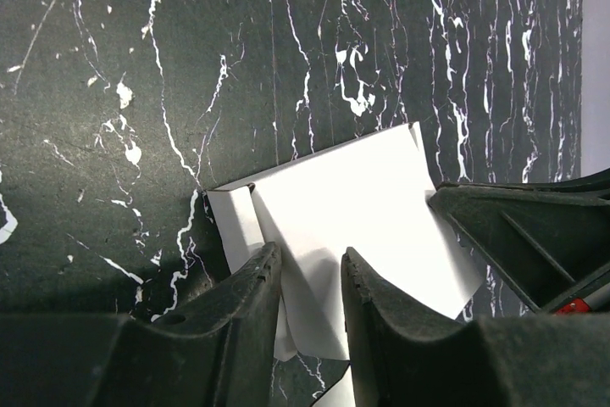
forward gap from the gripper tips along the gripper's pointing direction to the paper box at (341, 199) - 3 cm
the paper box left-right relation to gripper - right
